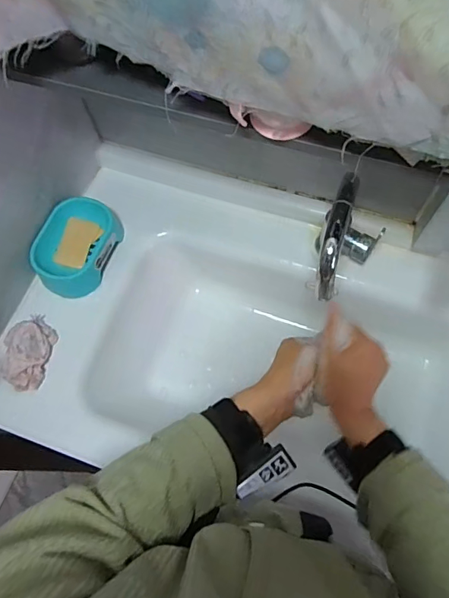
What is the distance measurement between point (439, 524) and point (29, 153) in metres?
0.687

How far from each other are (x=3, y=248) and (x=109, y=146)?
28.0 centimetres

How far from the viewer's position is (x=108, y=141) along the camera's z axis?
2.682ft

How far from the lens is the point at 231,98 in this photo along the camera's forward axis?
407mm

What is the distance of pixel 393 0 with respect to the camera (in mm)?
279

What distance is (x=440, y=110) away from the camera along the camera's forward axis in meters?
0.330

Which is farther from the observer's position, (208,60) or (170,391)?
(170,391)

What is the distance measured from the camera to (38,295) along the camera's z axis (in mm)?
757

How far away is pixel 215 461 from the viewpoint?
1.403 ft

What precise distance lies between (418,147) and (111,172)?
60.3 cm

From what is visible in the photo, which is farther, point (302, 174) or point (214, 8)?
point (302, 174)

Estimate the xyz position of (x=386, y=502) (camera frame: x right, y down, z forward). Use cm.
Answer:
(15.7, 19.6, 42.5)

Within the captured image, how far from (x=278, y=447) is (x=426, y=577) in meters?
0.169

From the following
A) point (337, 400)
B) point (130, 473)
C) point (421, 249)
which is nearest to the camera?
point (130, 473)

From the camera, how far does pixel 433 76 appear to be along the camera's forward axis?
0.308m

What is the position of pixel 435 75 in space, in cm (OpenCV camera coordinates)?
(15.1, -16.1, 30.7)

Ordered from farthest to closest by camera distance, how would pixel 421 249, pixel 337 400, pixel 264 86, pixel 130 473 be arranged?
pixel 421 249
pixel 337 400
pixel 130 473
pixel 264 86

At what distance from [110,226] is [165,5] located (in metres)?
0.411

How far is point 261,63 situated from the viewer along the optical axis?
353 millimetres

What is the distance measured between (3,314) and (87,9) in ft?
1.595

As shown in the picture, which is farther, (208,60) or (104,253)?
(104,253)

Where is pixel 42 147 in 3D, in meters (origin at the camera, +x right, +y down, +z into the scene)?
(-0.274, -0.230, 0.675)

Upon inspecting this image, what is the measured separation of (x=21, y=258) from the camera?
72.1 centimetres
